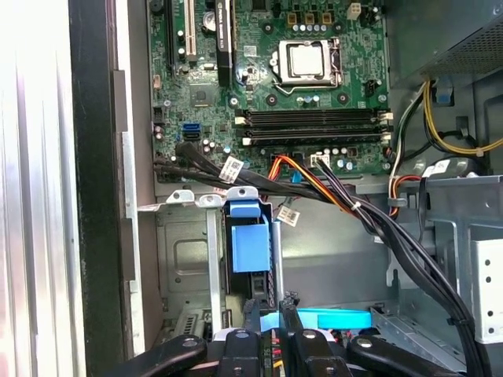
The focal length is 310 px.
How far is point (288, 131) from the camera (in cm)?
30.9
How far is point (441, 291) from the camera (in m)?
0.215
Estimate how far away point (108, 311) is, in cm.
15.1
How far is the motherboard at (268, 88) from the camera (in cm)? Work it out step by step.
Real size ~ 24.5 cm
Endpoints: (152, 88), (387, 88)
Size in the image = 387 - 152 = 235 px
Depth = focal length * real size / size in the image = 310 * 24.5 / 235 = 32.3 cm
